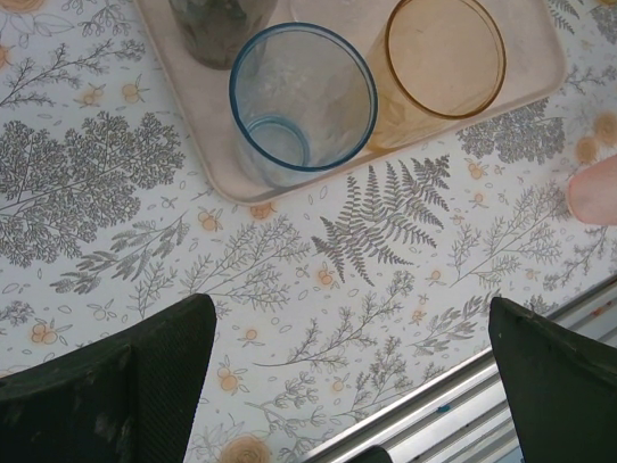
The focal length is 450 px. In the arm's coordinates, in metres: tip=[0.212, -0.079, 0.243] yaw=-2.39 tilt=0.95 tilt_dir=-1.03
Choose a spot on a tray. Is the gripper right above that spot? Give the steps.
Tray: at (513, 0)
Going straight down, the gripper lands at: (273, 285)
Gap right in the picture ~ 0.241 m
Gap up in the picture ~ 0.290 m
Picture right, in the arm's axes = (cos(yaw), sin(yaw)) = (cos(-2.39), sin(-2.39)) = (-0.731, -0.683)
Picture up, in the arm's axes = (-sin(yaw), cos(yaw)) = (0.683, -0.731)
Move = gap right * picture right + gap up * picture up = 0.241 * (-0.731, -0.683) + 0.290 * (0.683, -0.731) = (0.022, -0.377) m
Goal = tip + move = (0.212, -0.079) + (0.022, -0.377) = (0.234, -0.456) m
Length of the move = sqrt(0.022**2 + (-0.377)**2) = 0.378 m
Lined up (within 0.02 m)? 0.378 >= 0.02, so no
